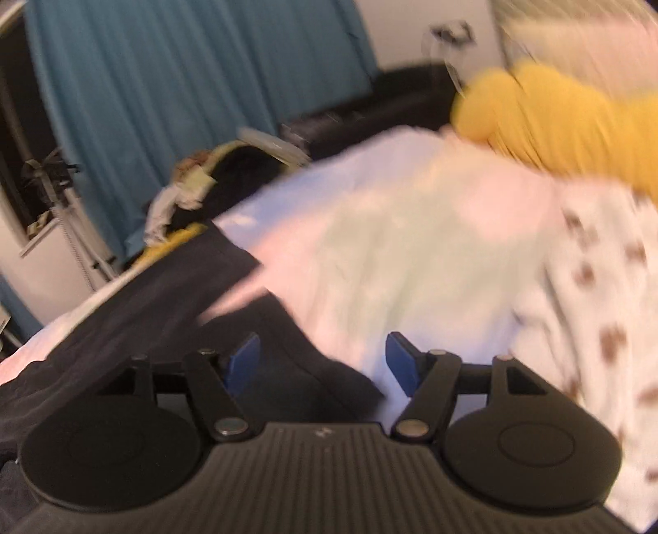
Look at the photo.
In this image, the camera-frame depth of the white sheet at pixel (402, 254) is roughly 33 cm.
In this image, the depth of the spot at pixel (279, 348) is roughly 27 cm.
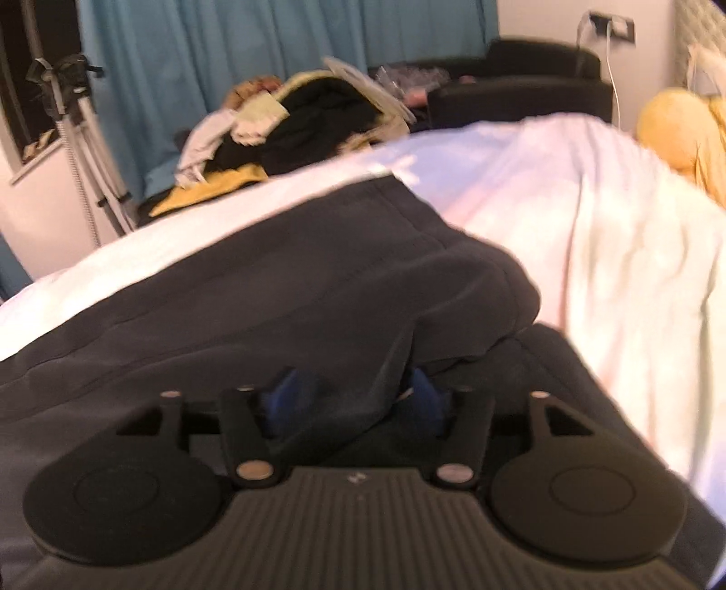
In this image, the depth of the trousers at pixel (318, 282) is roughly 23 cm.
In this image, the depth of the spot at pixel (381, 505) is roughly 5 cm.
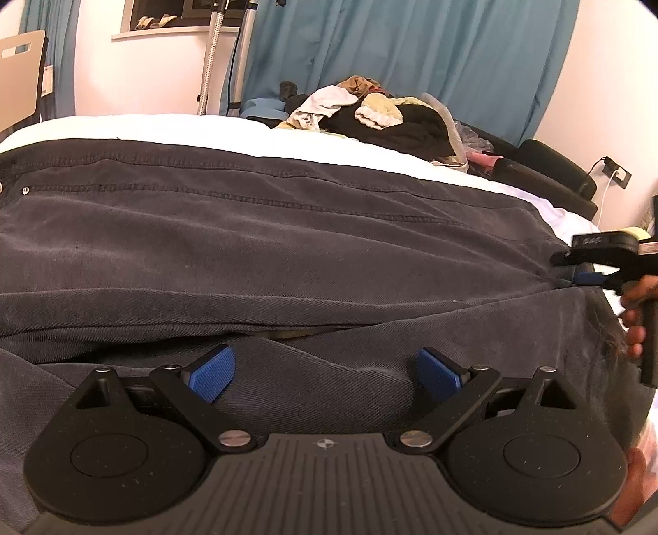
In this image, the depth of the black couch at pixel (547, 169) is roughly 125 cm.
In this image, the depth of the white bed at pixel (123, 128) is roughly 34 cm.
